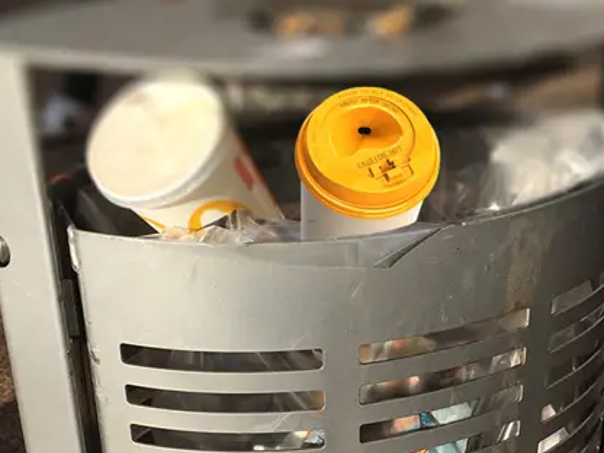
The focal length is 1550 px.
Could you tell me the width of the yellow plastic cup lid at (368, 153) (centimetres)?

8.8 cm.

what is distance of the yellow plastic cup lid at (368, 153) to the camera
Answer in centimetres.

94.9 cm.

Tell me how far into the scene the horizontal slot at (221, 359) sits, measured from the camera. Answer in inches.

39.1 in.

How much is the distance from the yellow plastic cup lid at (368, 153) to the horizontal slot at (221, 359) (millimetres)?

163 mm.

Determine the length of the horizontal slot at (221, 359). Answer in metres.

0.130 m.

